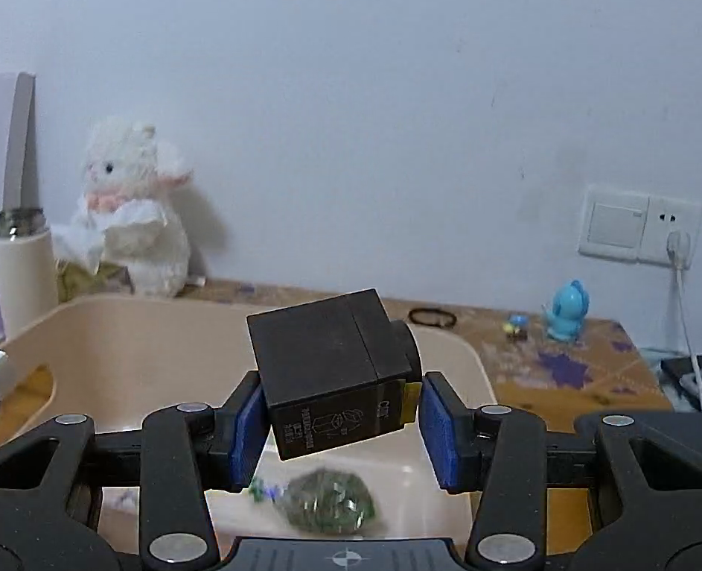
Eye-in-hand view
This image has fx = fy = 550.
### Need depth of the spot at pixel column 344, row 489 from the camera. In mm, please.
That's 347 mm.

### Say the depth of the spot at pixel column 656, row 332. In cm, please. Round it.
Somewhere near 71 cm.

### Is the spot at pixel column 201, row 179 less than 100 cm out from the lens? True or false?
true

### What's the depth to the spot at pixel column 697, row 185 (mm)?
About 631 mm from the camera.

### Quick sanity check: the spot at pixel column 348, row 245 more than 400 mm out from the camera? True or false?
true

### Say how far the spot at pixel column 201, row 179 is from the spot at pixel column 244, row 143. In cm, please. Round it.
roughly 8 cm

